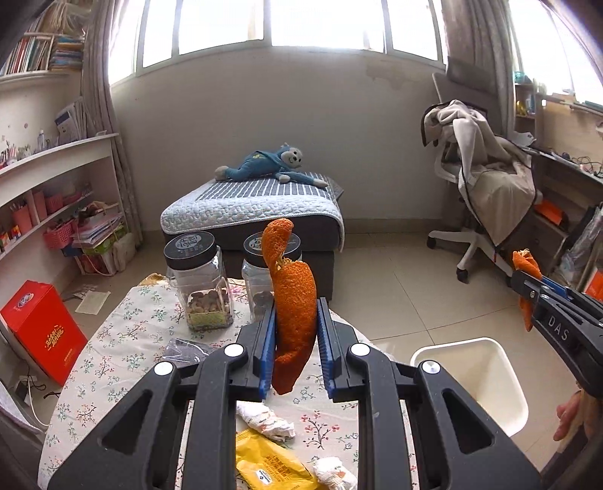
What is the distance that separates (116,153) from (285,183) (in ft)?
3.323

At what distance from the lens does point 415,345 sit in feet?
2.081

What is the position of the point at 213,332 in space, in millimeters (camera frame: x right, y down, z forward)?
(-155, 153, 393)

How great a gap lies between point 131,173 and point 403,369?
1503 millimetres

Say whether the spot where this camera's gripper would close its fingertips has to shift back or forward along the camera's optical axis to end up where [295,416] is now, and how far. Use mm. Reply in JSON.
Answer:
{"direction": "forward", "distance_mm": 128}

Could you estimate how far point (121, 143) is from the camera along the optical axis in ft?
3.015

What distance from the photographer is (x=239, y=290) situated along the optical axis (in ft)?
1.614

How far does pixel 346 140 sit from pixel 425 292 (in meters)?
0.814

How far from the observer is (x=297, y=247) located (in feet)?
1.152

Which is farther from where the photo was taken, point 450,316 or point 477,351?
point 450,316

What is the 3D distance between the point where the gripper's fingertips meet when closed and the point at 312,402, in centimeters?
23.4

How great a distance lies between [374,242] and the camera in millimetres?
1216

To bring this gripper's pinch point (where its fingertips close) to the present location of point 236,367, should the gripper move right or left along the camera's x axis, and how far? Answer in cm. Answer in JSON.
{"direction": "left", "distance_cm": 2.1}

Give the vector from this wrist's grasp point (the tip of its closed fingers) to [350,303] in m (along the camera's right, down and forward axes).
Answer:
(0.197, 0.162, 0.697)

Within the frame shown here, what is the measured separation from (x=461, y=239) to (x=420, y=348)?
0.751 metres

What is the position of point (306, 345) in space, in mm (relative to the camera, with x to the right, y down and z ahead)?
(5, 45, 103)

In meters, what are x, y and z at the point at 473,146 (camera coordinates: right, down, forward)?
(0.671, -0.394, 0.627)

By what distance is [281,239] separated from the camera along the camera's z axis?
0.377 ft

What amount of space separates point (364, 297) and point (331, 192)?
41.1 cm

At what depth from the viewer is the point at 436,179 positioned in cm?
117.6

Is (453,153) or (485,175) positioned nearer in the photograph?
(485,175)

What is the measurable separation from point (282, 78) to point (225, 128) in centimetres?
38.0

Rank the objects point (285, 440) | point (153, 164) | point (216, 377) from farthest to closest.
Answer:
point (153, 164) → point (285, 440) → point (216, 377)

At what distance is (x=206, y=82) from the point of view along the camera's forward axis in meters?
0.884

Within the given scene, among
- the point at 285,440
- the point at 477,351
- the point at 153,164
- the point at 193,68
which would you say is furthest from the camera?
the point at 153,164

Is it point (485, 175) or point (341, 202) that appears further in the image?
point (341, 202)

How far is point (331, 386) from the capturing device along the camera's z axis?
0.216 feet
